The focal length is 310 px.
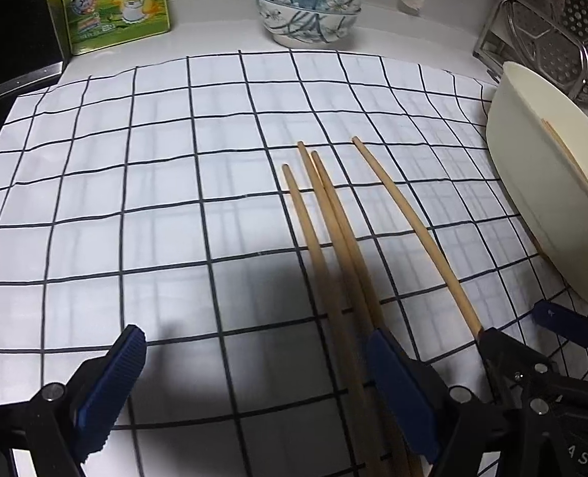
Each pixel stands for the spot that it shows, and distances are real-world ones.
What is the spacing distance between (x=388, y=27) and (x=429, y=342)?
468mm

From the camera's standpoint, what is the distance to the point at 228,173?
189mm

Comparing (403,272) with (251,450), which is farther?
(403,272)

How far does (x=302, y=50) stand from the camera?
0.857ft

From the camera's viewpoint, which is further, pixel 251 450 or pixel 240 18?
pixel 240 18

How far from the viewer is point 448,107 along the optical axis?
0.955ft

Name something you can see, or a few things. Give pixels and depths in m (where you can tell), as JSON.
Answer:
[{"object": "checked cloth", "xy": [166, 209], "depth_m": 0.168}, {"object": "chopsticks", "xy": [329, 230], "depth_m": 0.178}, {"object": "white bowl", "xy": [564, 209]}, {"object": "stacked bowls", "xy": [309, 0], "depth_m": 0.234}]

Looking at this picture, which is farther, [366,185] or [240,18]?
[240,18]

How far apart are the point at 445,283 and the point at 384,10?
43.0cm

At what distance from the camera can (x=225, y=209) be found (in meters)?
0.176

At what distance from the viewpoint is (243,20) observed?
1.114ft

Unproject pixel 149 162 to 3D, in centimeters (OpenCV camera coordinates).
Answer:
(-9.3, -5.1, 18.4)

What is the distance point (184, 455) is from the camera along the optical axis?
10.6 centimetres

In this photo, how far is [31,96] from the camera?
19.2cm

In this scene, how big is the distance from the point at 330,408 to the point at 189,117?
0.210 m

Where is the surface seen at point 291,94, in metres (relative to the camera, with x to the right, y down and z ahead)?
(0.000, -0.121, 0.242)

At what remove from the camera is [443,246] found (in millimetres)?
190
